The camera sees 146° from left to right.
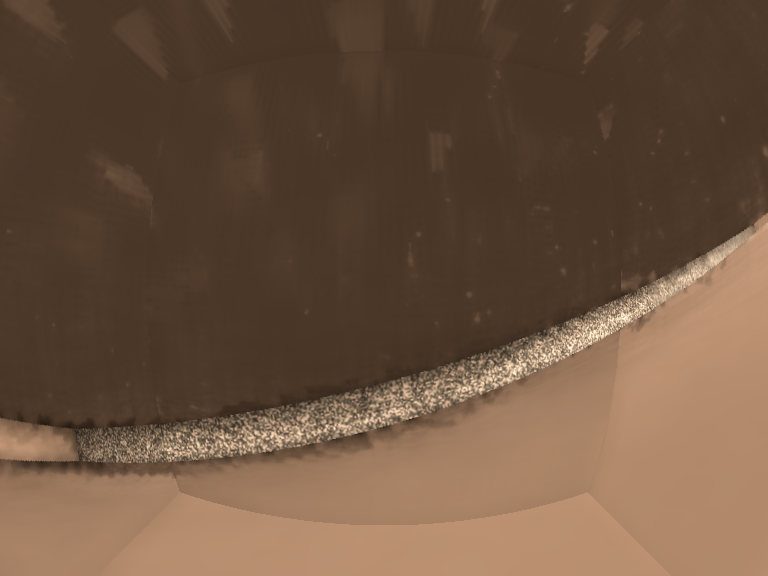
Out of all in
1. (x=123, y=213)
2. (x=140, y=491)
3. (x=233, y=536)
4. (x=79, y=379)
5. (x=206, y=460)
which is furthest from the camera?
(x=206, y=460)

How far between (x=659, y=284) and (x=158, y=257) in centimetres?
180.8

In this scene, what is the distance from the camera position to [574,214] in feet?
0.500

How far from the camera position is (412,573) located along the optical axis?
0.061 m

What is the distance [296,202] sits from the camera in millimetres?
90

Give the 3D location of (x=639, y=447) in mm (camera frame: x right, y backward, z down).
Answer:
(102, -78, 64)

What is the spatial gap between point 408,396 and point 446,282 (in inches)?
26.97

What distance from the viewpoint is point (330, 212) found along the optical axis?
99mm

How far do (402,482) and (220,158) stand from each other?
0.669 ft

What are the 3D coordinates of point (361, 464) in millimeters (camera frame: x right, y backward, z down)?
(-24, -279, 185)

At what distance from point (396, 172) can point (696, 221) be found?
1.730 feet

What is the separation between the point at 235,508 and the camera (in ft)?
0.533

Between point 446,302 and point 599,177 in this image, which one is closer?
point 599,177

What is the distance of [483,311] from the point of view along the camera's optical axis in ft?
1.041

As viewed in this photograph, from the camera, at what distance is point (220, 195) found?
76mm

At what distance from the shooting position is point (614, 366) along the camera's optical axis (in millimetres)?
281

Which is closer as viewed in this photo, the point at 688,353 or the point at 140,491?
the point at 688,353

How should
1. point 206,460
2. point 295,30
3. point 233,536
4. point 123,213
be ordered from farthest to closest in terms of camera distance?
point 206,460 > point 233,536 > point 123,213 > point 295,30

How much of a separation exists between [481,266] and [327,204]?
0.407 ft

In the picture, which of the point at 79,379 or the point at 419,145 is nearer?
the point at 419,145

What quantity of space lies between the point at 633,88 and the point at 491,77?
0.214ft

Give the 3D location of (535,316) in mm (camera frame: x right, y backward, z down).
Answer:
(280, -509, 53)

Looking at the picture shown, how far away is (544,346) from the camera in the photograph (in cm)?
90.7
